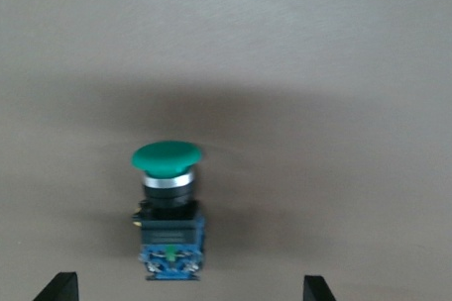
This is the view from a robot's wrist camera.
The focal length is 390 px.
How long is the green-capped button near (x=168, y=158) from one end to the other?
3.8 centimetres.

